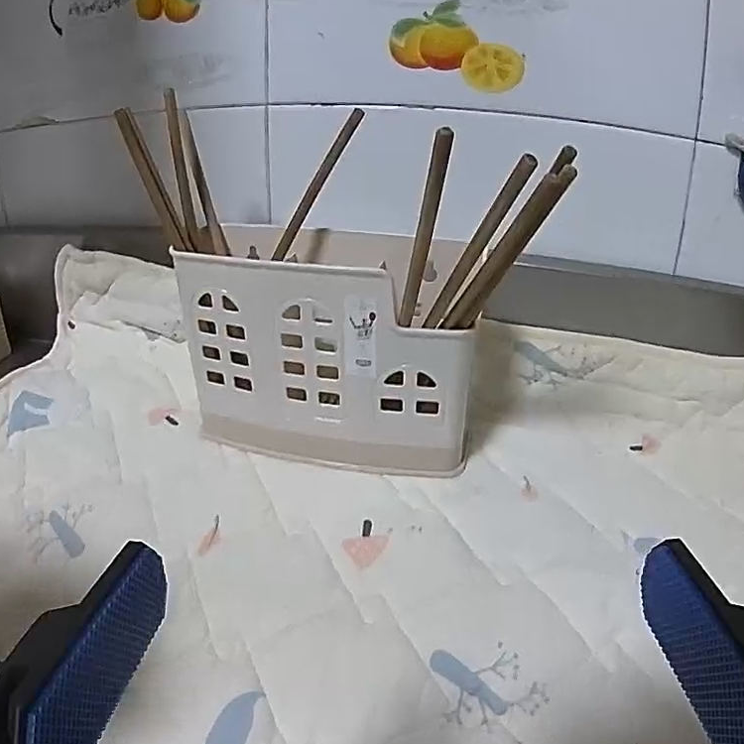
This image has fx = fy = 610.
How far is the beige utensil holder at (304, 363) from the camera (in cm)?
40.8
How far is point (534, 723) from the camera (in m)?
0.241
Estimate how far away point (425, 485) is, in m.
0.393
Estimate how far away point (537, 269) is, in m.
0.438
